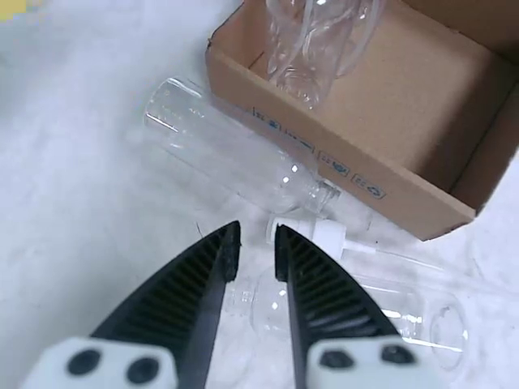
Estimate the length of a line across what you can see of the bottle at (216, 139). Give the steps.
Physical span: about 13.5 cm
Edge pixels: (149, 102), (329, 202)
Span in pixels = sqrt((329 - 149)^2 + (202 - 102)^2) = 206 px
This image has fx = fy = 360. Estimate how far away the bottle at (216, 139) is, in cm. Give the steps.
Distance = focal length * physical span / span in pixels = 360 * 13.5 / 206 = 23.6 cm
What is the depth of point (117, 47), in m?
0.257
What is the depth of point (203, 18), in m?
0.268
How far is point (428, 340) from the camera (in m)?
0.201
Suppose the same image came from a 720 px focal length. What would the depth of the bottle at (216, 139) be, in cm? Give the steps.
Distance = focal length * physical span / span in pixels = 720 * 13.5 / 206 = 47.2 cm
